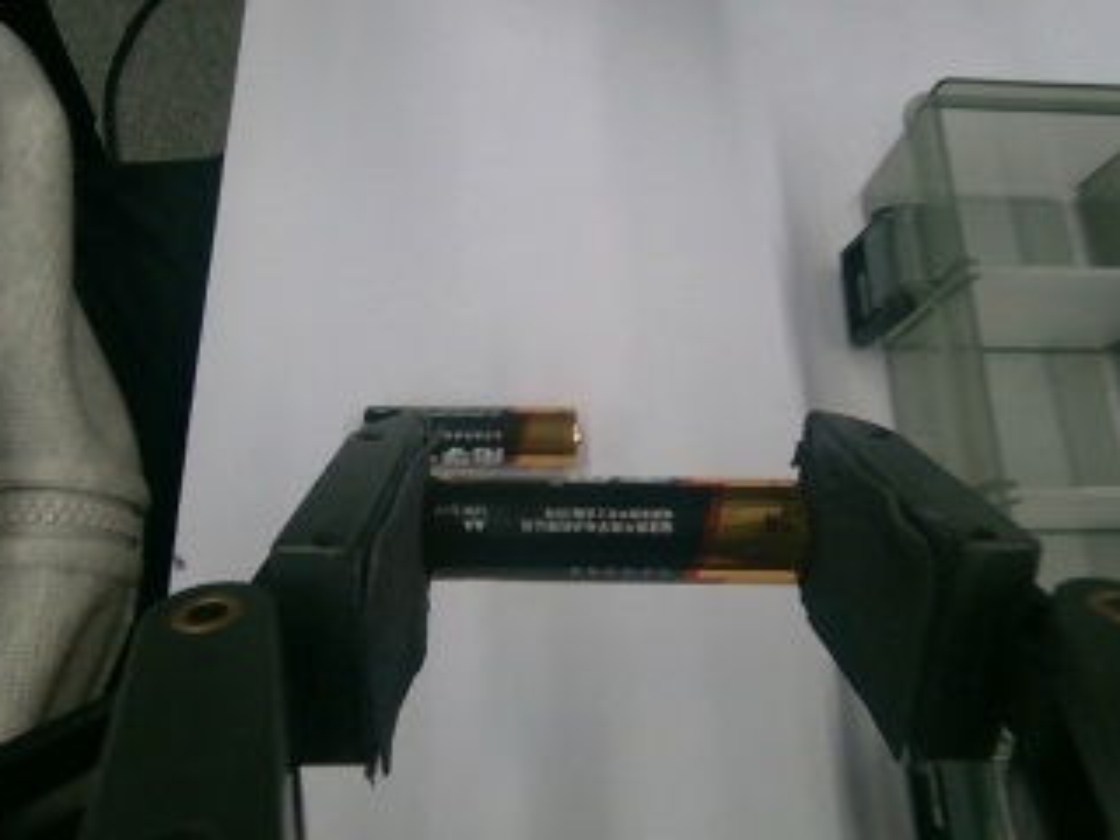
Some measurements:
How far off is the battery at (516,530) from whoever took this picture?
Relative to the camera, the battery at (516,530) sits at a depth of 0.083 meters.

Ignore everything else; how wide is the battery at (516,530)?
A gripper closing on the battery at (516,530) needs an opening of about 0.011 meters.

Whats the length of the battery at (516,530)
From one end to the other, the battery at (516,530) is roughly 0.042 meters.

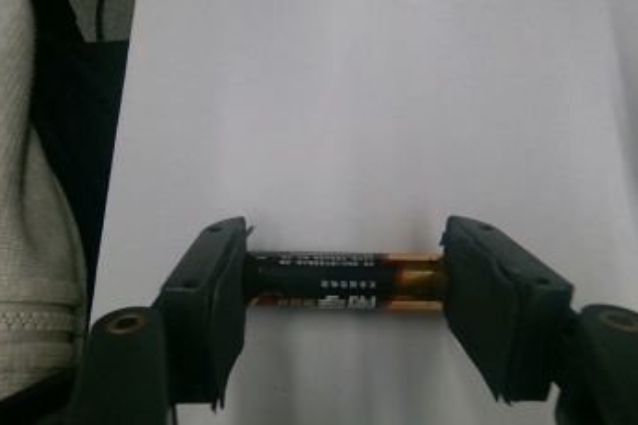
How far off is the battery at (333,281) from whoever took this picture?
Relative to the camera, the battery at (333,281) sits at a depth of 0.096 meters.

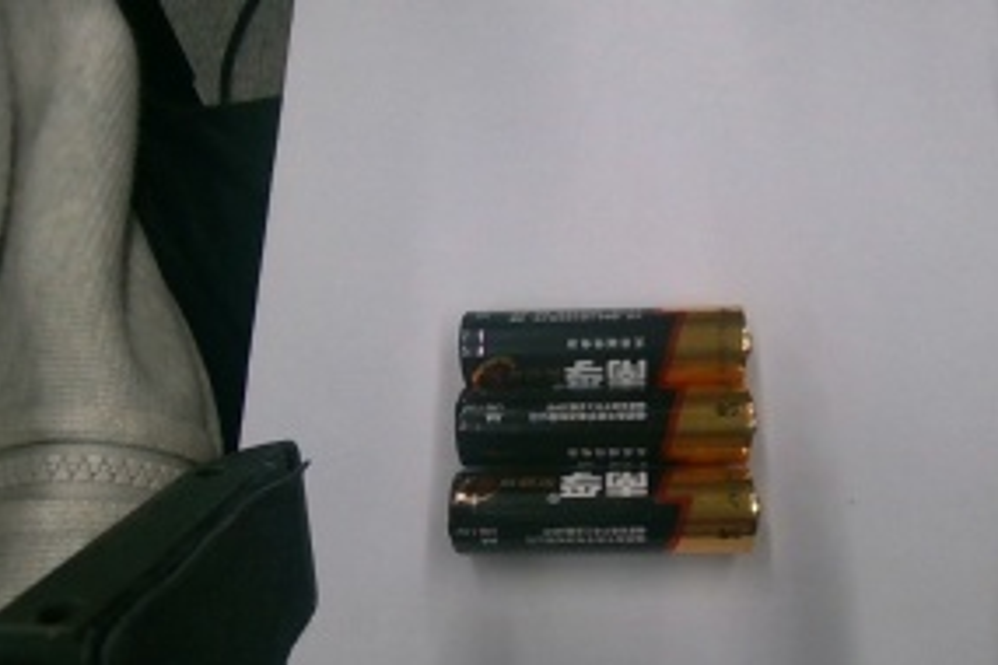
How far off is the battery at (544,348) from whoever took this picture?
Relative to the camera, the battery at (544,348) sits at a depth of 0.128 meters.

